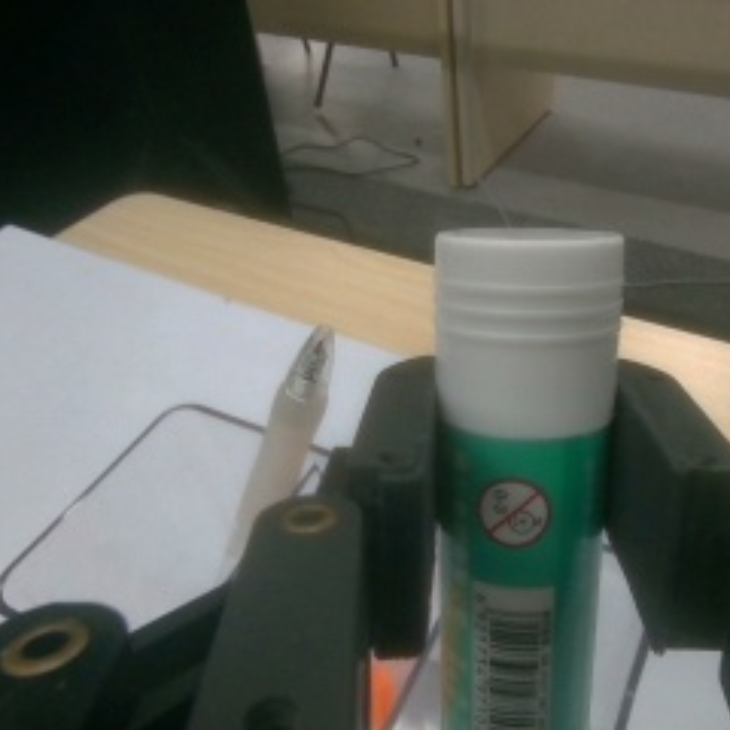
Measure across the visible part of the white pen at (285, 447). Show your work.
Physical size ≈ 1.1 cm
Edges: (264, 440), (310, 455)
Size in pixels = √((310 - 264)² + (455 - 440)²) = 48 px
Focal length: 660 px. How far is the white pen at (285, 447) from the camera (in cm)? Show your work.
Depth = focal length · physical size / size in pixels = 660 · 1.1 / 48 = 15.1 cm
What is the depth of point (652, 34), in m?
1.348
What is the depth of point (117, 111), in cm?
98.9
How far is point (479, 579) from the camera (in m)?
0.080
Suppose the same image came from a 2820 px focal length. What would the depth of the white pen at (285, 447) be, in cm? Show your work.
Depth = focal length · physical size / size in pixels = 2820 · 1.1 / 48 = 64.6 cm
